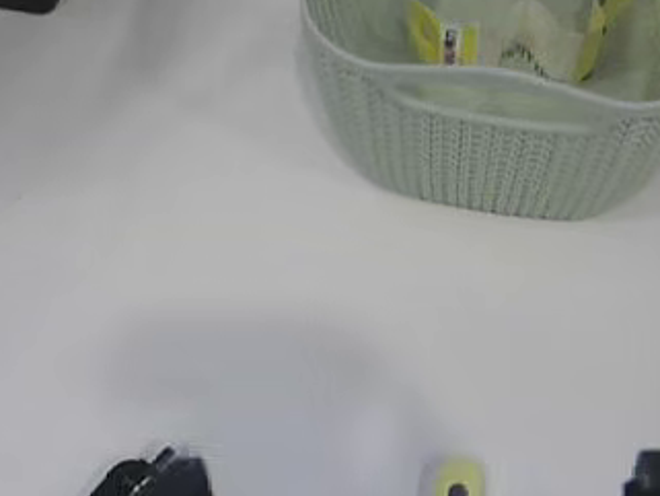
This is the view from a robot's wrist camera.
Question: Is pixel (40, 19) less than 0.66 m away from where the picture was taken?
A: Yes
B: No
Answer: A

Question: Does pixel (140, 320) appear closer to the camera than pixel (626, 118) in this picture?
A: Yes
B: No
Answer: B

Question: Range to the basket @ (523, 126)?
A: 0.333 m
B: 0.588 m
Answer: A

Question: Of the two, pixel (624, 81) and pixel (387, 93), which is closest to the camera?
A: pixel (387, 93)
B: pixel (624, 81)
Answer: A

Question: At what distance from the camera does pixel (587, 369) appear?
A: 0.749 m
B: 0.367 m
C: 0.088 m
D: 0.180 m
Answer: B

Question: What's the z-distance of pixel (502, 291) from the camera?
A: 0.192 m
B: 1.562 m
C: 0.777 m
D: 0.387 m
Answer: D

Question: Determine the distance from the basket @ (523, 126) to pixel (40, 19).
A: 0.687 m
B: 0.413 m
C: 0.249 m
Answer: C

